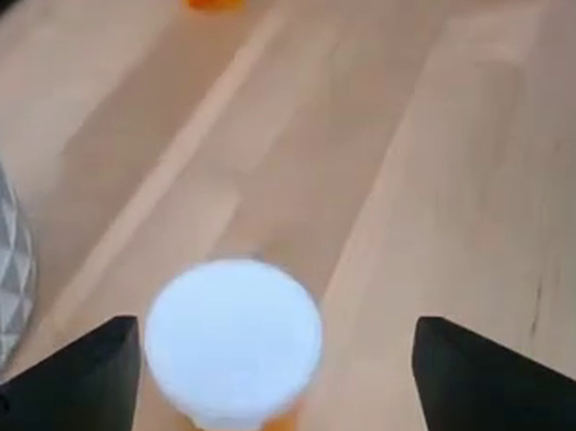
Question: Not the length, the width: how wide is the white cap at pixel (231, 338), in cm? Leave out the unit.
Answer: 4

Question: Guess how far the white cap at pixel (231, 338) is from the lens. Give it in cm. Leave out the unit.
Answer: 15

